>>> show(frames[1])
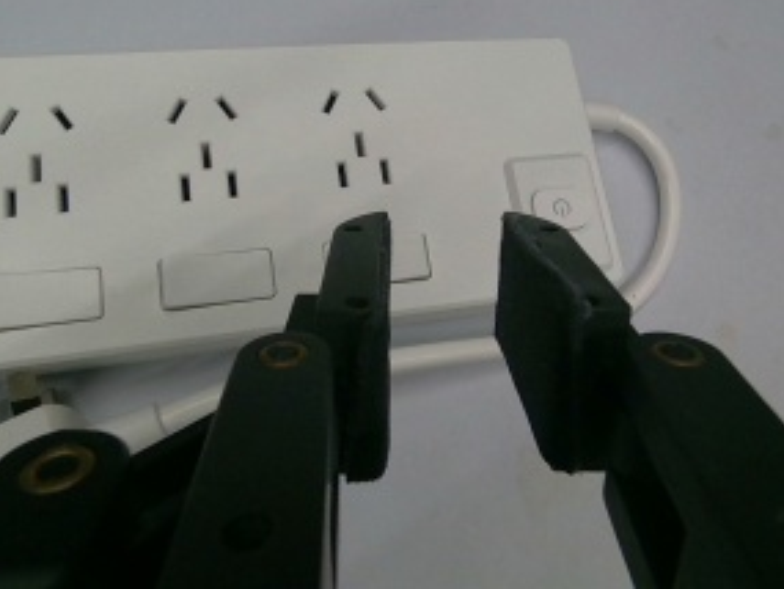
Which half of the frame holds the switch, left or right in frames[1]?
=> Left
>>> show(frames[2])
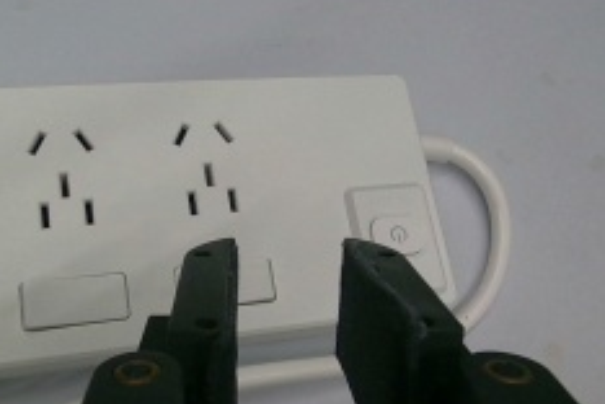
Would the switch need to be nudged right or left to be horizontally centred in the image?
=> Right
